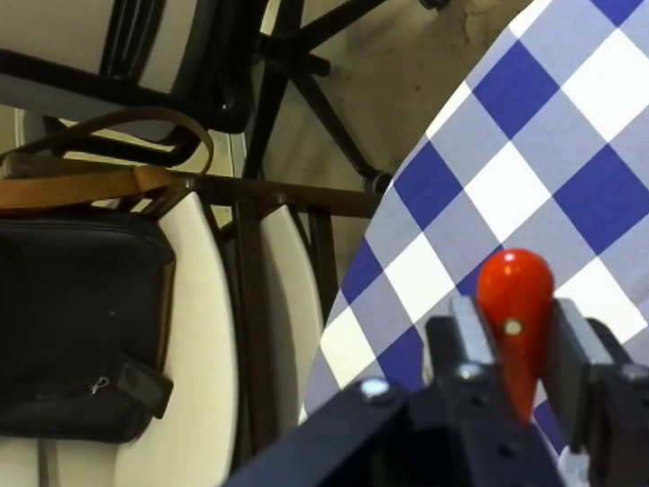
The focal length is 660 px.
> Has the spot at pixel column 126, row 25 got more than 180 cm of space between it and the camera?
Nope
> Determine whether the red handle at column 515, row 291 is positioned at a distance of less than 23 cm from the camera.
Yep
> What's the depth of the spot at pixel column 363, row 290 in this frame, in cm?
46.0
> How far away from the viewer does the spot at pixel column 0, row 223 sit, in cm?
85.0
